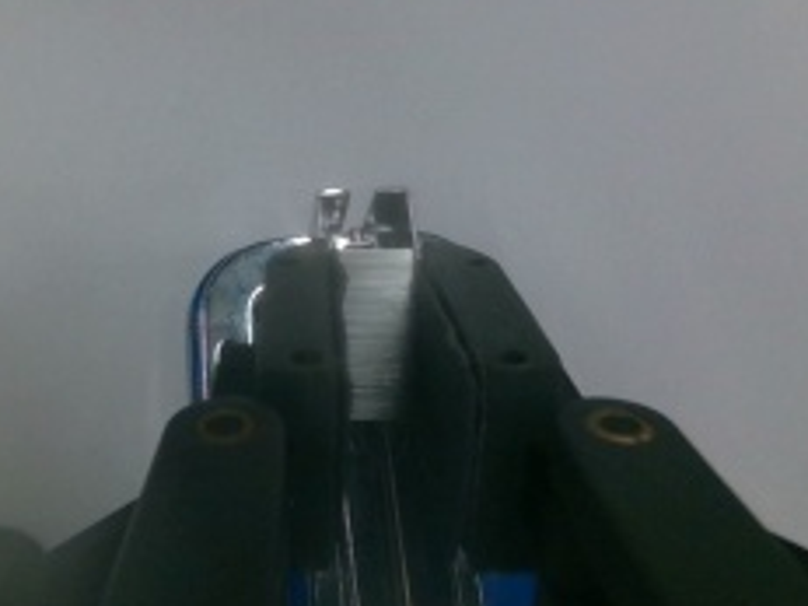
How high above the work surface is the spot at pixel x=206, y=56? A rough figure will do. 0 centimetres
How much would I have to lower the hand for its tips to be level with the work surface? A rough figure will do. 4 centimetres
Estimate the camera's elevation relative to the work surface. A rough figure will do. 14 centimetres
